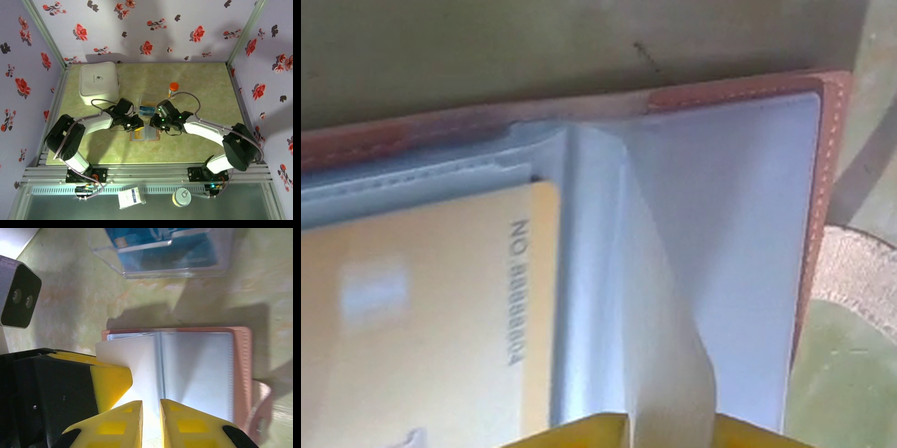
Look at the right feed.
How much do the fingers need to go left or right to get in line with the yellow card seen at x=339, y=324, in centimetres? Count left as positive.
+4.0

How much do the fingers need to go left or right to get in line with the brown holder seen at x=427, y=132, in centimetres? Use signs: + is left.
+3.1

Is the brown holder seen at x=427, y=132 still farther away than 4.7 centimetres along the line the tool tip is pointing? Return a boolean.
False

